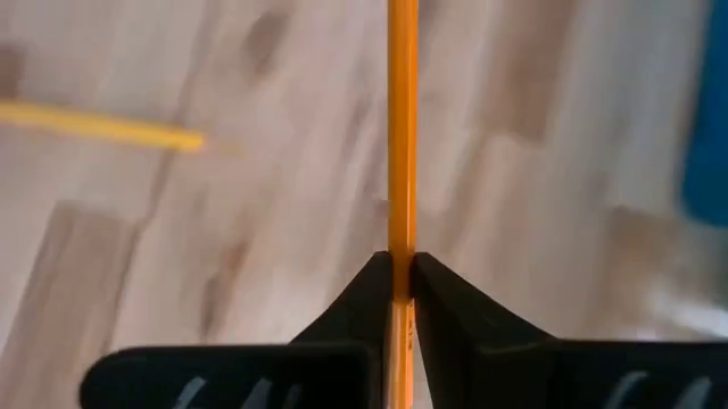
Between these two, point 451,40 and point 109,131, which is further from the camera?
point 451,40

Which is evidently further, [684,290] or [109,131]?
[684,290]

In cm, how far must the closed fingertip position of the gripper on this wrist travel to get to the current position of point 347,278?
7.6

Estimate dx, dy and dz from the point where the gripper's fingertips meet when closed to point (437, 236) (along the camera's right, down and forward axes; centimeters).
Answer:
(2.3, -0.3, 7.6)

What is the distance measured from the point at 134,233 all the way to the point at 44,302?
1.93 inches

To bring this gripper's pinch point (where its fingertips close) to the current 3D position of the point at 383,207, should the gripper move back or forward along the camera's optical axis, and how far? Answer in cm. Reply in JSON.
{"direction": "forward", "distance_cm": 7.4}

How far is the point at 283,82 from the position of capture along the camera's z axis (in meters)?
0.179

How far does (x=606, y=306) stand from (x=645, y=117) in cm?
10.4

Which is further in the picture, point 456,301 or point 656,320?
point 656,320

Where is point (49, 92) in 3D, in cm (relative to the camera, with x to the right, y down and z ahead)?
(-14.7, -5.2, 16.8)

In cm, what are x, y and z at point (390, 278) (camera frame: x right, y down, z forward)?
(0.5, 1.7, 8.7)

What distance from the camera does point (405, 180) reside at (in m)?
0.094

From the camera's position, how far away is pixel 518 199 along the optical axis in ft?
0.625

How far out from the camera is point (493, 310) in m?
0.071

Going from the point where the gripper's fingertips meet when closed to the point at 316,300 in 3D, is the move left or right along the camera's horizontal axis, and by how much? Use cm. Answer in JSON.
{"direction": "left", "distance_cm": 3.6}

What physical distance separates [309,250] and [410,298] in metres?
0.089

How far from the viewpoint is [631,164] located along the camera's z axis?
19.8 centimetres

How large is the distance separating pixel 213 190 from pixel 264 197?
24mm

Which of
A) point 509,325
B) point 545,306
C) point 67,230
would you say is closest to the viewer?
point 509,325

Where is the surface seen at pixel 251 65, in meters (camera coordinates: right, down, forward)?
(-0.057, -0.068, 0.178)

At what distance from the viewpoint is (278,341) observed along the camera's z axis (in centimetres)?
17.5

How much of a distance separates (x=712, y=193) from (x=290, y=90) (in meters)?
0.234

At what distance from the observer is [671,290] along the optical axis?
199 mm

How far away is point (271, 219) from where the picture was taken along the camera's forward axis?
0.580 ft

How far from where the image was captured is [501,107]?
0.626 feet

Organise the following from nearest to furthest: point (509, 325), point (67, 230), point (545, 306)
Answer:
1. point (509, 325)
2. point (67, 230)
3. point (545, 306)

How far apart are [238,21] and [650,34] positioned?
0.717ft
